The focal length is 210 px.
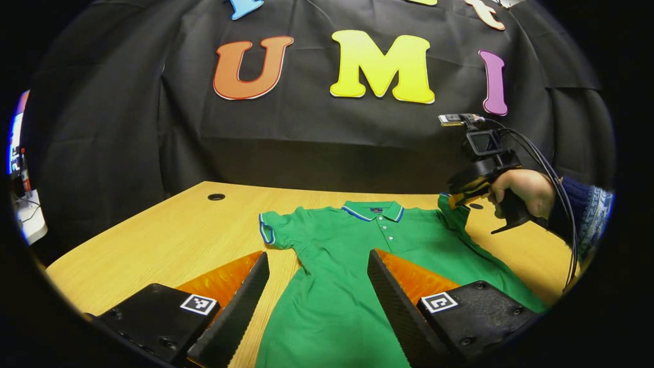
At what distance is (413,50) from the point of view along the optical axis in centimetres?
48.6

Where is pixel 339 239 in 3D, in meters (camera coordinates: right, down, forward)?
(0.023, 0.116, 0.364)

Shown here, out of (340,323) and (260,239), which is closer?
(340,323)

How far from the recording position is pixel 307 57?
1.759ft

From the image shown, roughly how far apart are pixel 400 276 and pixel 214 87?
0.75 m

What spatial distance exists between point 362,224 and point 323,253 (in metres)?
0.14

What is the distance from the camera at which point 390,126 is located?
561 millimetres

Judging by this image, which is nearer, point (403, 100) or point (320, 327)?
point (320, 327)

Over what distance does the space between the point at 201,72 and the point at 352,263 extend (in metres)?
0.81

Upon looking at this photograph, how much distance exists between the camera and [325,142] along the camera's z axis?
584mm

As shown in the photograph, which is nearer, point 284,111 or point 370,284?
point 370,284

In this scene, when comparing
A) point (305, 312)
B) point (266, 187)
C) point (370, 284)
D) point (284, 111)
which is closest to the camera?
point (305, 312)

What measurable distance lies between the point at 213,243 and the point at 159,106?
2.203 feet

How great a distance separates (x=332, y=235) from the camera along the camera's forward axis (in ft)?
1.25

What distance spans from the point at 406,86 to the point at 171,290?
68.6 cm

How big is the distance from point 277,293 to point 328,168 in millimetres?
454

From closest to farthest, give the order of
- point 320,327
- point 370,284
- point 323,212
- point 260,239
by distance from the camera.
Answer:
point 320,327 → point 370,284 → point 260,239 → point 323,212

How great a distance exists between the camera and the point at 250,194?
56.7 centimetres

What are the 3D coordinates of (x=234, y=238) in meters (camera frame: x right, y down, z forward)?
(-0.166, 0.114, 0.331)

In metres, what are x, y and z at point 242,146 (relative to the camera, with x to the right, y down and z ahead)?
(-0.265, -0.133, 0.594)

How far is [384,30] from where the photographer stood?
482mm

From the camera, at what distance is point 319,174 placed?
2.055 ft

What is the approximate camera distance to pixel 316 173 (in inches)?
24.62
